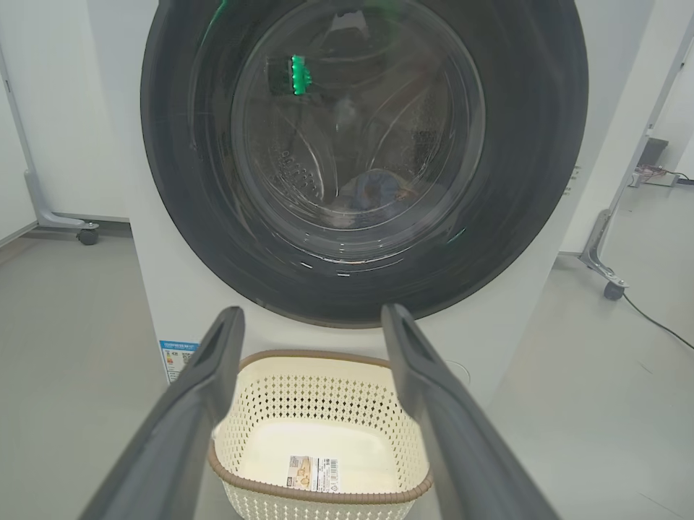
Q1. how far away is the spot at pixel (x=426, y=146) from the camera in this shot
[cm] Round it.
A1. Around 45 cm.

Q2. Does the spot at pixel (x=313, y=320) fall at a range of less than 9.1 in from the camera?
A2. No

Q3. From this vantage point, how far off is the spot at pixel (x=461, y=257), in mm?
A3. Its depth is about 452 mm.

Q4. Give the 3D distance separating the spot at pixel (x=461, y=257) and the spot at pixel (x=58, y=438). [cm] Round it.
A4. Straight line: 67 cm.

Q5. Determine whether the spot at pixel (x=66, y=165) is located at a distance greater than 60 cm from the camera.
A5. Yes

